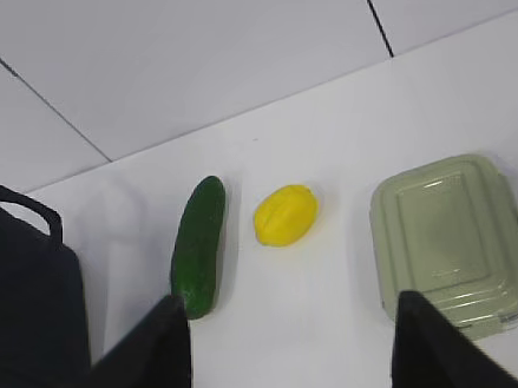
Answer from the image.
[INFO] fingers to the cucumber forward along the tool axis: 39 cm.
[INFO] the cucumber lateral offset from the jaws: Left: 8 cm.
